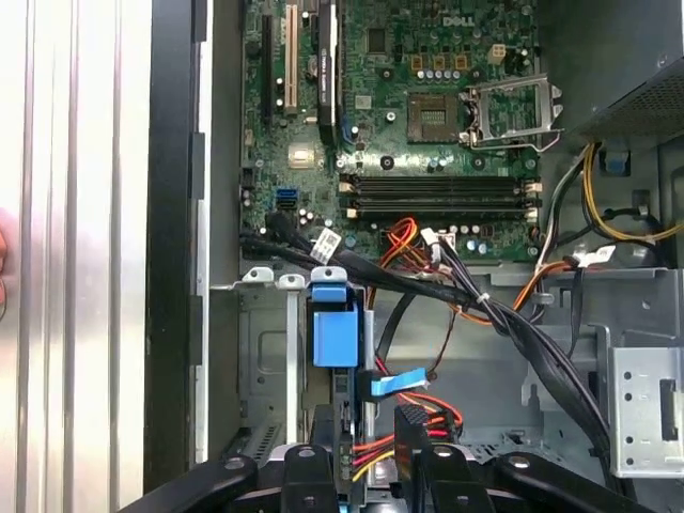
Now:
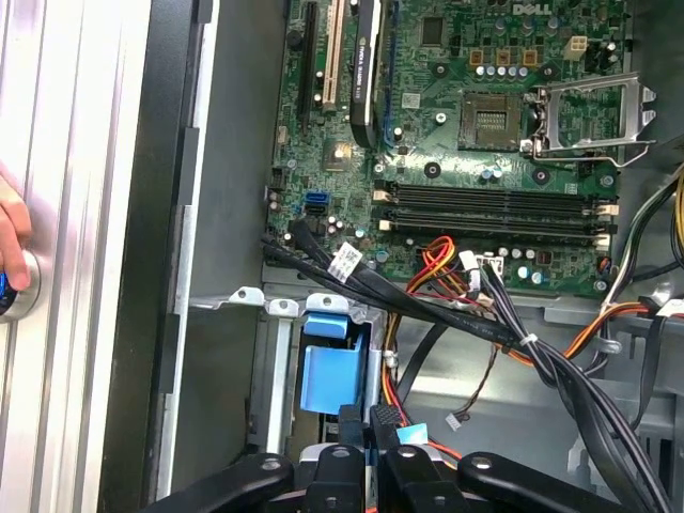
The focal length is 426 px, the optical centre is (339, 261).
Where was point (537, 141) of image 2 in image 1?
[472, 133]
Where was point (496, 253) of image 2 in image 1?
[448, 230]
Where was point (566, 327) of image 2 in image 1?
[509, 289]
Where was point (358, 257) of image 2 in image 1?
[337, 239]
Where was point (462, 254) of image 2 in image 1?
[423, 232]
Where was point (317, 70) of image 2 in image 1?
[277, 76]
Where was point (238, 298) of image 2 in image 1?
[250, 277]
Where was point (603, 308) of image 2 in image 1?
[537, 269]
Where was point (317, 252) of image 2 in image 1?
[299, 239]
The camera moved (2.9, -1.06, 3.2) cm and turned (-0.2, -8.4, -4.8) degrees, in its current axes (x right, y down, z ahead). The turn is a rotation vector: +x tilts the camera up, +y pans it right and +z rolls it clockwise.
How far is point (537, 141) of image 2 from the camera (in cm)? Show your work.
Match in image 1: (472, 133)
Lens distortion: small
With the camera's turn undone = (472, 133) rotated by (0.2, 8.4, 4.8) degrees = (556, 138)
Disparity in x = 556 - 537 = 19 px
Pixels from centre = 556 - 339 = 217 px
Depth = (focal length × move right - pixels from centre × move ahead) / disparity = (426 × 2.9 - 217 × 3.2) / 19 = (1235.4 - 694.4) / 19 = 541 / 19 = 28.5 cm
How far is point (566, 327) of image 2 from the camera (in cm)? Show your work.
Match in image 1: (509, 289)
Lens distortion: small
With the camera's turn undone = (509, 289) rotated by (0.2, 8.4, 4.8) degrees = (583, 307)
Disparity in y = 307 - 327 = -20 px
Pixels from centre = 307 - 261 = 46 px
Depth = (focal length × move down - pixels from centre × move ahead) / disparity = (426 × (-1.06) - 46 × 3.2) / (-20) = (-451.56 - 147.2) / (-20) = -598.76 / (-20) = 29.9 cm
